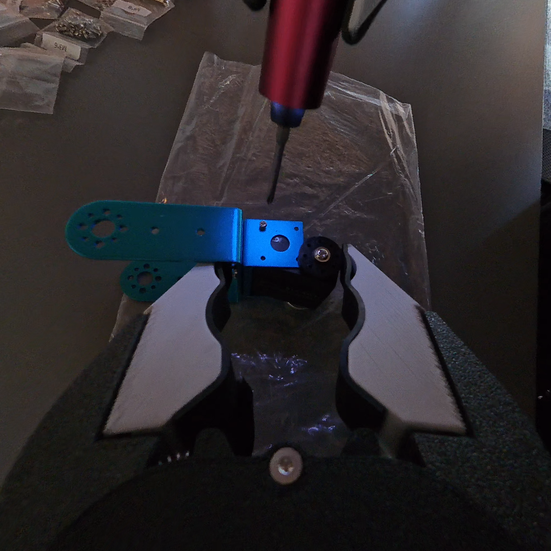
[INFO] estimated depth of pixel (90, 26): 23.6 centimetres
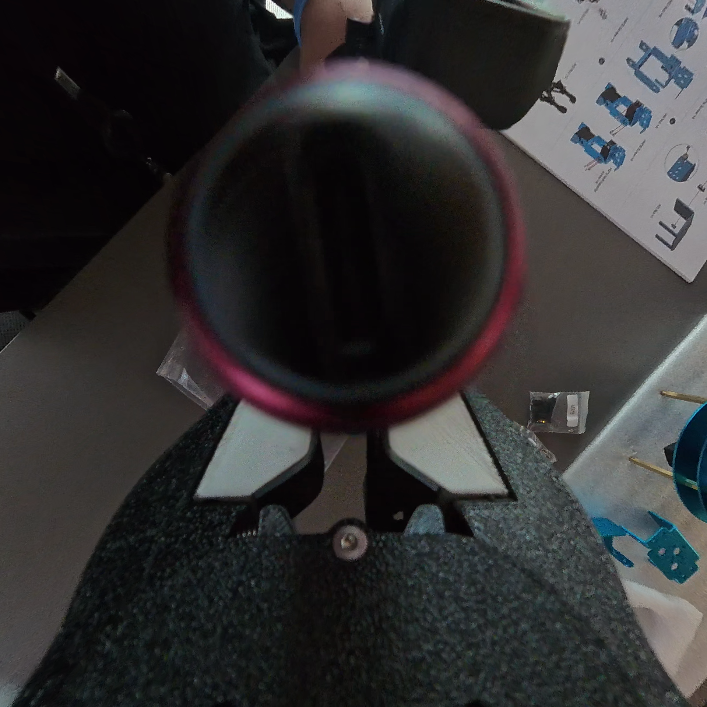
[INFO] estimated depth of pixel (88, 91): 18.2 centimetres
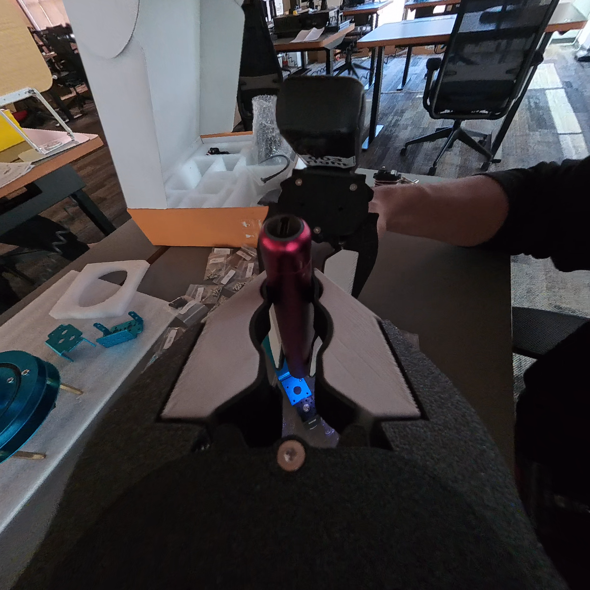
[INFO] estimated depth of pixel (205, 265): 45.7 centimetres
